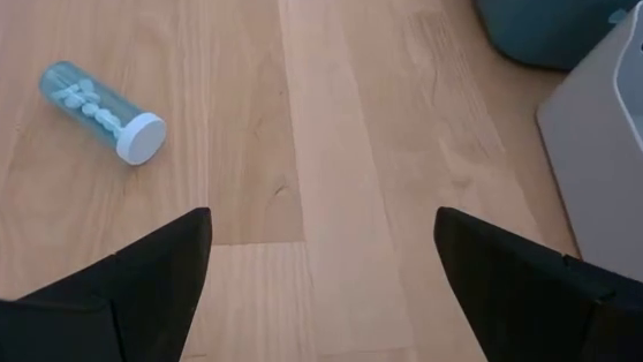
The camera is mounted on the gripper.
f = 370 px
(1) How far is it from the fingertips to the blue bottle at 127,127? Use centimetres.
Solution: About 10.8 cm
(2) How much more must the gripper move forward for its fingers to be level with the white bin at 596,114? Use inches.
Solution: About 4.3 in
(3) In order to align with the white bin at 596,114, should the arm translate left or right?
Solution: Right
